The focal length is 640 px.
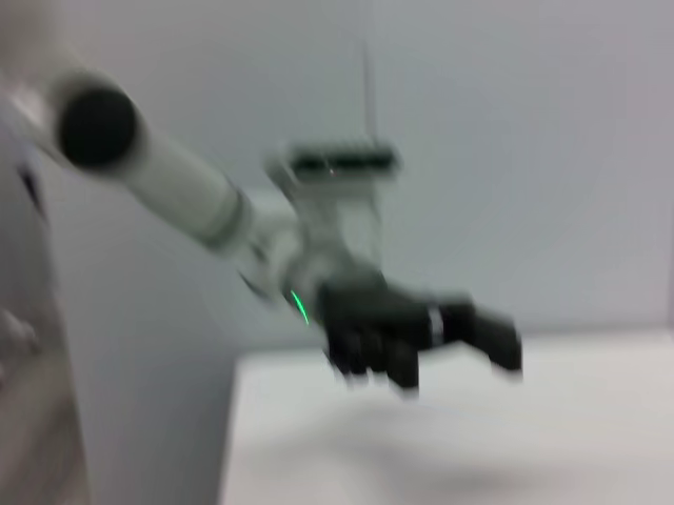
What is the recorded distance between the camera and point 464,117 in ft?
2.582

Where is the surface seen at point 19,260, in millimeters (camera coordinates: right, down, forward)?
(-1075, 21, 2134)

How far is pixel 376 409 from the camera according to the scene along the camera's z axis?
682mm

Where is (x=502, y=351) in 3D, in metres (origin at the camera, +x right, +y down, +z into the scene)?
(0.122, 0.075, 0.492)

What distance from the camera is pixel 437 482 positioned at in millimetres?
551

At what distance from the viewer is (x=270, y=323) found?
80.3cm

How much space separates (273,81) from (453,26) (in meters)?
0.222

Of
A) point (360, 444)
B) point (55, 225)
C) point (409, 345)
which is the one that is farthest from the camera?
point (55, 225)

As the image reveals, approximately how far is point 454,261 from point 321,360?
0.213 meters

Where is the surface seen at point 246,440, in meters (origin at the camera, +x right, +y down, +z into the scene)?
(-0.097, 0.186, 0.638)

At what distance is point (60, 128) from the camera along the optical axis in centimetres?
42.6

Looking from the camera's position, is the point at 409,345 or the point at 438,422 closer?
the point at 409,345

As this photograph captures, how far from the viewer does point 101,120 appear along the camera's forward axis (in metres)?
0.438

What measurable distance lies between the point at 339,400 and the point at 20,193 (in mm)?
1729

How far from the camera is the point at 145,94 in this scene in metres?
0.737

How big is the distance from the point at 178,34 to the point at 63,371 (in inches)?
67.80

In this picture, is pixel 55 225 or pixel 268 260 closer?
pixel 268 260

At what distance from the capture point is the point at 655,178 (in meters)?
0.828

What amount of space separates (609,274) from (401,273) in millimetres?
279

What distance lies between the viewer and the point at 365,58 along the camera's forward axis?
756 millimetres

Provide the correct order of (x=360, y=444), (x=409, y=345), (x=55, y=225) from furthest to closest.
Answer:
(x=55, y=225) > (x=360, y=444) > (x=409, y=345)

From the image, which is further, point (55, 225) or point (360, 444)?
point (55, 225)

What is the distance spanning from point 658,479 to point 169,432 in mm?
568
